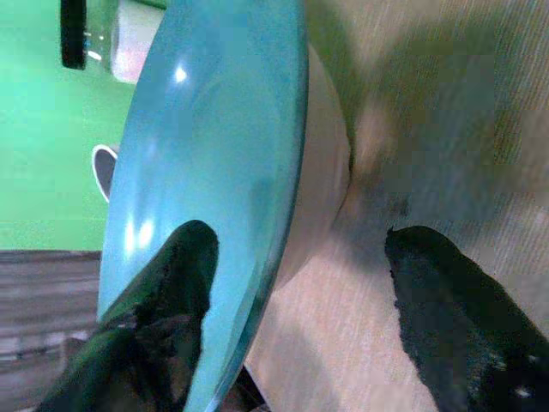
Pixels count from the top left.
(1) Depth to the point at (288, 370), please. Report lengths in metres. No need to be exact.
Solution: Around 0.20 metres.
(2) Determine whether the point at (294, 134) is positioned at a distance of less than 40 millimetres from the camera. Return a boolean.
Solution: false
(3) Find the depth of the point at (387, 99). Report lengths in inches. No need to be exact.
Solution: About 6 inches.
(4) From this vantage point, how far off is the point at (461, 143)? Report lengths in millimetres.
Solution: Somewhere near 119 millimetres.
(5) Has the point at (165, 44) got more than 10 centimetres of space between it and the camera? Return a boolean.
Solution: true
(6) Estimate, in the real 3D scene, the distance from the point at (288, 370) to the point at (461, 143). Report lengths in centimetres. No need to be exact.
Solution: Straight line: 15 centimetres.
